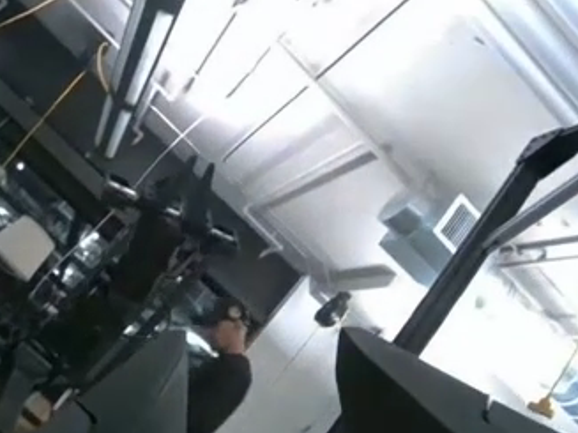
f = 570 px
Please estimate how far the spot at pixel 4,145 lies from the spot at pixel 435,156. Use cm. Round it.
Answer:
305cm
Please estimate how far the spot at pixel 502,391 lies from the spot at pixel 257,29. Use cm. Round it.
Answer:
233cm
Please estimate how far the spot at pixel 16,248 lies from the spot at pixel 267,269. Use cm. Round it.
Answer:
225cm
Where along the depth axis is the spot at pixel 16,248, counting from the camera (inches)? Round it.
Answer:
92in
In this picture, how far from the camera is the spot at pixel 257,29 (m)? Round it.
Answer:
2.92m
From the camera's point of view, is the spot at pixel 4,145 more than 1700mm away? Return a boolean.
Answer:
true
